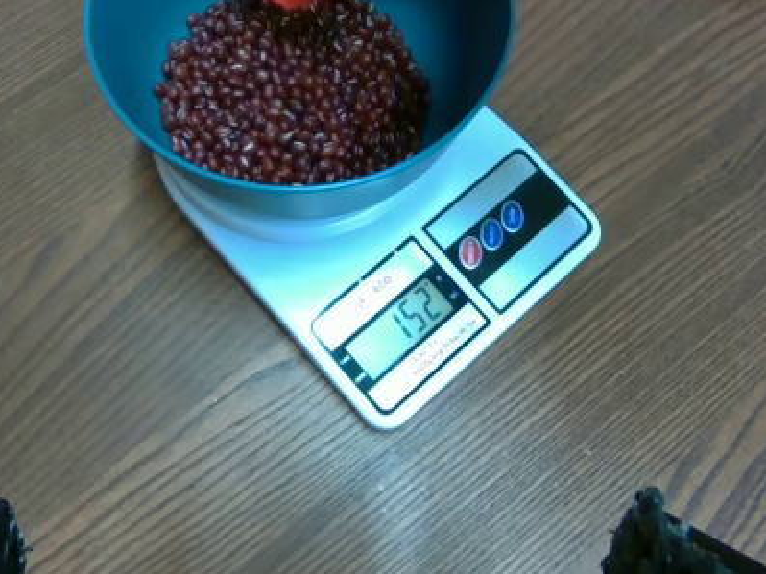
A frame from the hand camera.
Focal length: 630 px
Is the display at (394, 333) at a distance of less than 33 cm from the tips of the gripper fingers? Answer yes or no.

Yes.

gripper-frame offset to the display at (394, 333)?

3.1 cm right, 6.2 cm down, 18.5 cm forward.

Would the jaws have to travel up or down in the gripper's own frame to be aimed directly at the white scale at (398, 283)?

Down.

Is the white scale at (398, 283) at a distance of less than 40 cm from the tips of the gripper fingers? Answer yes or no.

Yes.

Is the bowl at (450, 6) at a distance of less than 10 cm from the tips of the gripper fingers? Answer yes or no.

No.

